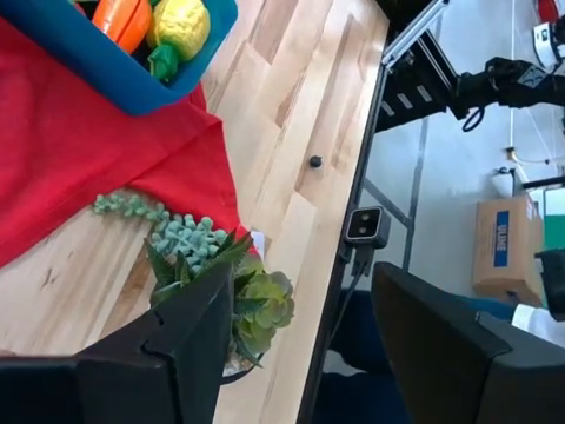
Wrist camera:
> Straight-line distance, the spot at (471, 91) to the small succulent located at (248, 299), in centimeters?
75.5 centimeters.
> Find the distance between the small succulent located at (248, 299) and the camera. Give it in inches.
10.0 inches.
